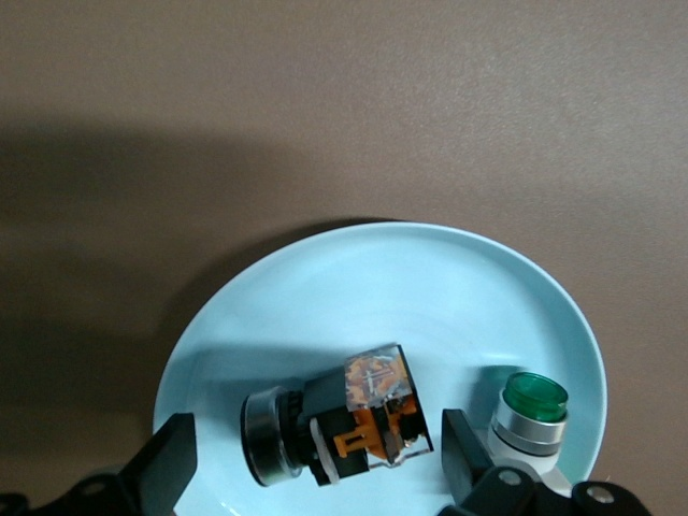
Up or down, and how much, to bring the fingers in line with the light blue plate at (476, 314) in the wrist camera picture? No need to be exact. 4 cm up
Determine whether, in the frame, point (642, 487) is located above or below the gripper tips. below
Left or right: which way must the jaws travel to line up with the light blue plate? right
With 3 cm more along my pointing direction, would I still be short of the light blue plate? no
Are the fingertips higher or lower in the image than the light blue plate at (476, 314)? lower
